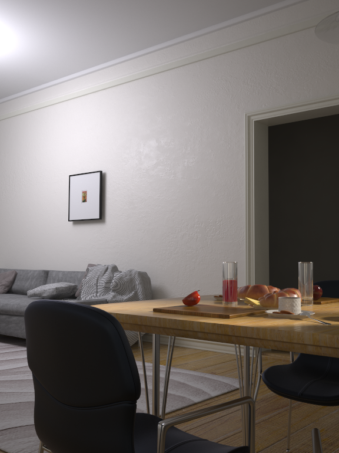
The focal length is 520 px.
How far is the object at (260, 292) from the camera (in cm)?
179.4
